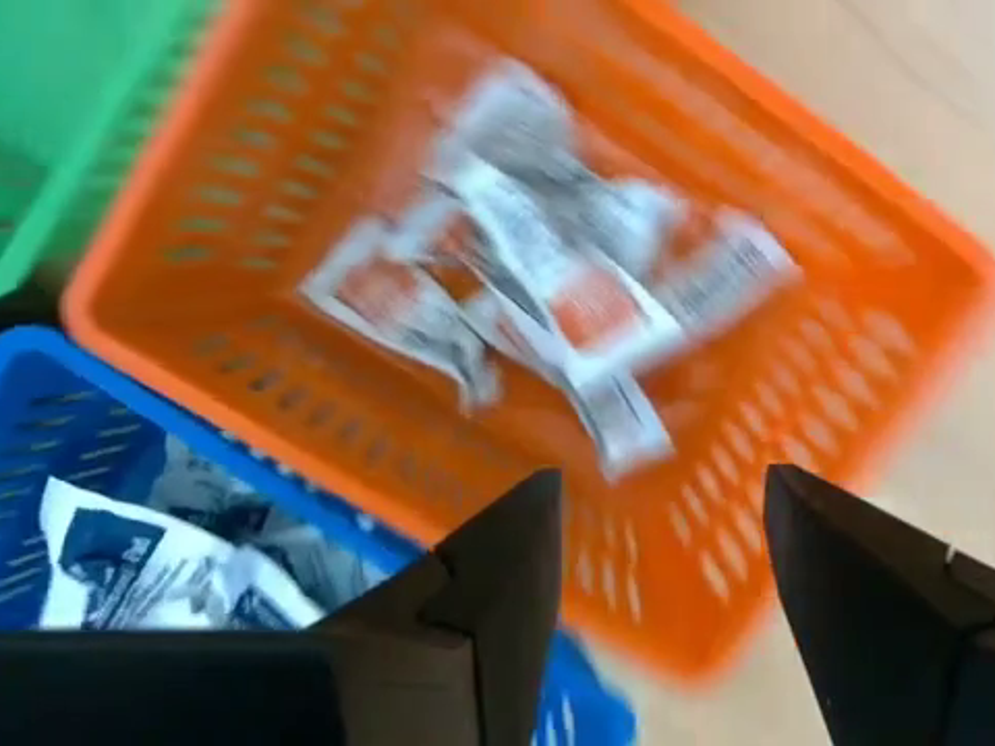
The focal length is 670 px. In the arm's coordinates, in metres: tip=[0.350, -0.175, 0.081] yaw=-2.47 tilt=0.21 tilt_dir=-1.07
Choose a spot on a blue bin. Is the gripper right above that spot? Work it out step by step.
Blue bin: pixel (48, 417)
Spot straight below the gripper: (629, 406)
Offset right in the picture ≈ -0.129 m
Offset up in the picture ≈ 0.004 m
Picture right, in the arm's axes = (cos(yaw), sin(yaw)) = (cos(-2.47), sin(-2.47)) = (-0.783, -0.622)
Picture up, in the arm's axes = (-sin(yaw), cos(yaw)) = (0.622, -0.783)
Move = offset right · picture right + offset up · picture up = -0.129 · (-0.783, -0.622) + 0.004 · (0.622, -0.783) = (0.103, 0.077) m
Target = tip + move = (0.350, -0.175) + (0.103, 0.077) = (0.453, -0.098) m
Length of the move = √(0.103² + 0.077²) = 0.129 m
Lined up (within 0.02 m)? 0.129 ≥ 0.02, so no
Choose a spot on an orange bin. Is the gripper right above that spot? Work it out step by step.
Orange bin: pixel (285, 154)
Spot straight below the gripper: (629, 406)
Offset right in the picture ≈ -0.080 m
Offset up in the picture ≈ 0.061 m
Picture right, in the arm's axes = (cos(yaw), sin(yaw)) = (cos(-2.47), sin(-2.47)) = (-0.783, -0.622)
Picture up, in the arm's axes = (-sin(yaw), cos(yaw)) = (0.622, -0.783)
Move = offset right · picture right + offset up · picture up = -0.080 · (-0.783, -0.622) + 0.061 · (0.622, -0.783) = (0.101, 0.002) m
Target = tip + move = (0.350, -0.175) + (0.101, 0.002) = (0.451, -0.173) m
Length of the move = √(0.101² + 0.002²) = 0.101 m
Lined up (within 0.02 m)? 0.101 ≥ 0.02, so no
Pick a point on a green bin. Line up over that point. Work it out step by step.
Green bin: pixel (52, 69)
Spot straight below the gripper: (629, 406)
Offset right in the picture ≈ -0.144 m
Offset up in the picture ≈ 0.085 m
Picture right, in the arm's axes = (cos(yaw), sin(yaw)) = (cos(-2.47), sin(-2.47)) = (-0.783, -0.622)
Picture up, in the arm's axes = (-sin(yaw), cos(yaw)) = (0.622, -0.783)
Move = offset right · picture right + offset up · picture up = -0.144 · (-0.783, -0.622) + 0.085 · (0.622, -0.783) = (0.166, 0.023) m
Target = tip + move = (0.350, -0.175) + (0.166, 0.023) = (0.516, -0.152) m
Length of the move = √(0.166² + 0.023²) = 0.168 m
Already lined up (within 0.02 m)? 0.168 ≥ 0.02, so no
